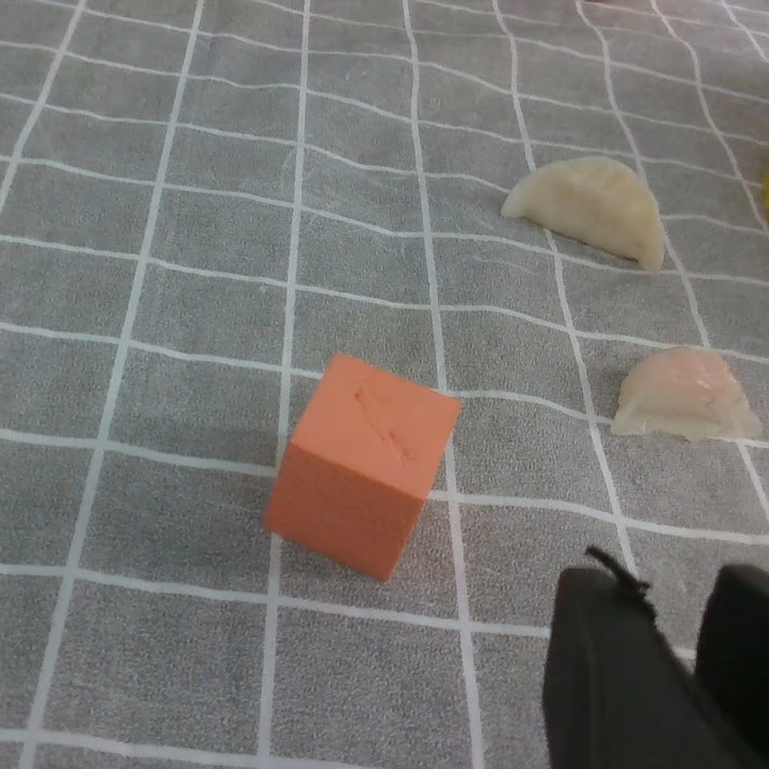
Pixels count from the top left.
Find a pale dumpling and give the pixel. Return JSON.

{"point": [591, 207]}

Measure the width of the orange block from the image. Use cm. No need to be exact. Return JSON.

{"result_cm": 3}

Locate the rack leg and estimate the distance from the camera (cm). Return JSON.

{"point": null, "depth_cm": null}

At which pixel can you see a pinkish dumpling, and how far away, in cm? Return JSON.

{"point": [683, 396], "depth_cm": 31}

